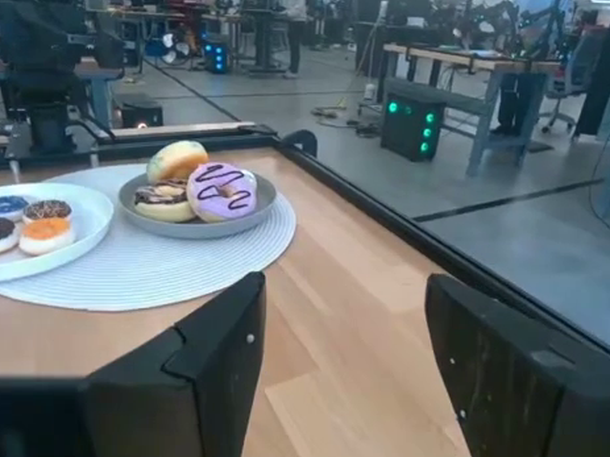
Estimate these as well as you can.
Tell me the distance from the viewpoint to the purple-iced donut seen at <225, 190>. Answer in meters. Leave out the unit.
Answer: 0.50
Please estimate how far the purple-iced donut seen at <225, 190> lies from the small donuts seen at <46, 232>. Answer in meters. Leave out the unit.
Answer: 0.19
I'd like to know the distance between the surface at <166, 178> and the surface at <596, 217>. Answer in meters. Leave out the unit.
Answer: 3.02
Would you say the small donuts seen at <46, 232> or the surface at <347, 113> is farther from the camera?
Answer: surface at <347, 113>
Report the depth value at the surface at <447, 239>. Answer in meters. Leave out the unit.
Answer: 2.39
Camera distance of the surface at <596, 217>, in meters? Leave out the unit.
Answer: 2.75
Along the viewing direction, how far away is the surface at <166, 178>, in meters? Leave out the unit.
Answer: 0.54
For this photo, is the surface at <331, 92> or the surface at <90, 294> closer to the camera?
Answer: surface at <90, 294>
